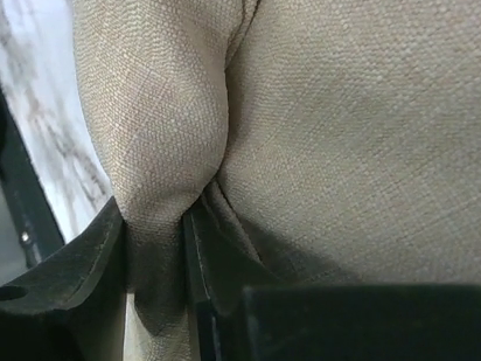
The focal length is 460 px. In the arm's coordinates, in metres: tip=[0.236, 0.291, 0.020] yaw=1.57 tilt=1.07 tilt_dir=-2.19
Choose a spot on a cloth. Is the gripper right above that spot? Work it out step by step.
Cloth: pixel (316, 56)
Going straight down, the gripper lands at: (188, 195)
Offset right in the image ≈ 0.050 m
Offset up in the image ≈ 0.053 m
Image right, in the arm's axes = (cos(yaw), sin(yaw)) = (cos(1.57), sin(1.57)) = (0.001, 1.000)
Image up, in the arm's axes = (-sin(yaw), cos(yaw)) = (-1.000, 0.001)
Move = offset right * image right + offset up * image up = 0.050 * (0.001, 1.000) + 0.053 * (-1.000, 0.001) = (-0.053, 0.050) m
New position = tip + move = (0.236, 0.291) + (-0.053, 0.050) = (0.183, 0.341) m
Length of the move = sqrt((-0.053)^2 + 0.050^2) = 0.073 m
Lined up (within 0.02 m)? 0.073 >= 0.02, so no
